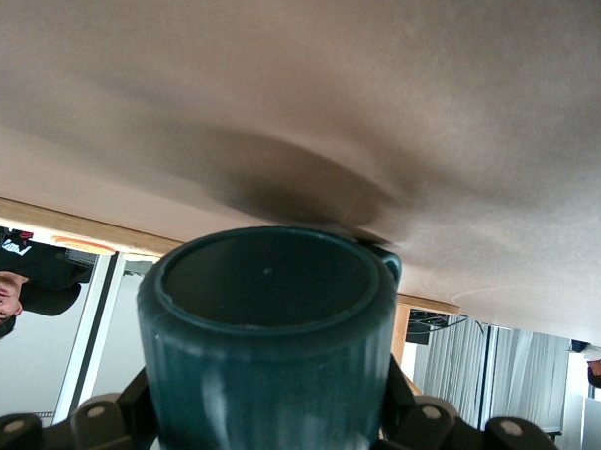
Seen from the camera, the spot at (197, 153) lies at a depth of 3.8 inches.
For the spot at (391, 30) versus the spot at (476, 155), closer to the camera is the spot at (391, 30).
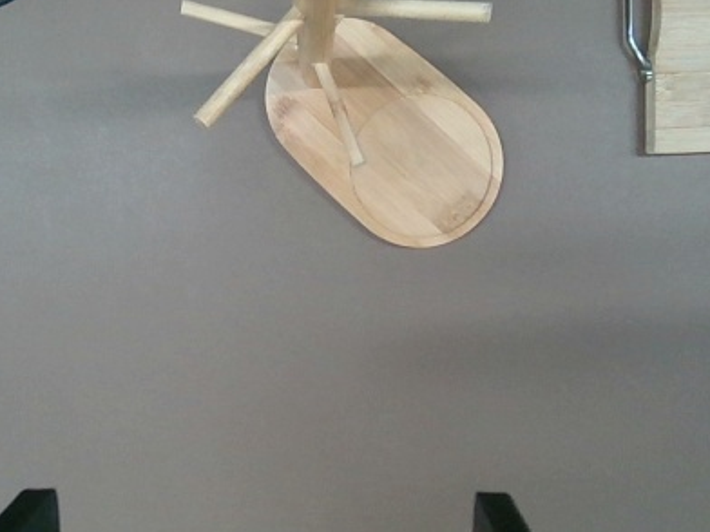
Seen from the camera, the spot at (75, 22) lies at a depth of 22.6 inches.
